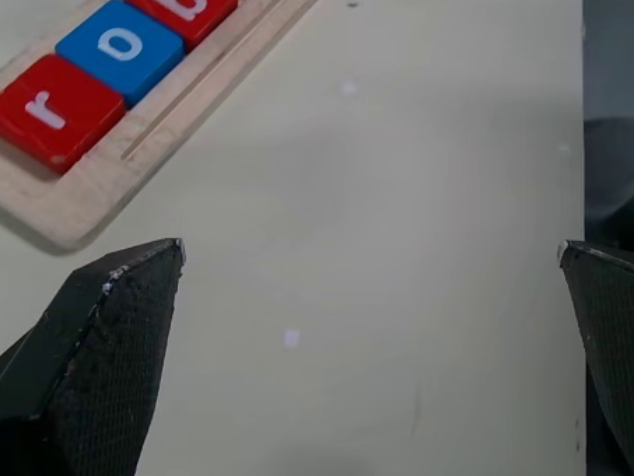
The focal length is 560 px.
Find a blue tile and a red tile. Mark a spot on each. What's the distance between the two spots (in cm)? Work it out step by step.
Blue tile: at (118, 45), depth: about 18.2 cm
Red tile: at (56, 111), depth: about 16.8 cm
Gap across the image: about 2.8 cm
Depth gap = 18.2 - 16.8 = 1.4 cm
Distance = sqrt(gap across the image^2 + depth gap^2) = sqrt(2.8^2 + 1.4^2) = 3.1 cm
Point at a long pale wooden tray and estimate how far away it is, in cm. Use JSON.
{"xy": [65, 206], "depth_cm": 16.2}
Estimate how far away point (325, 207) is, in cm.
18.1
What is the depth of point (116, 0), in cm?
19.0
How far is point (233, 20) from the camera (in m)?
0.202
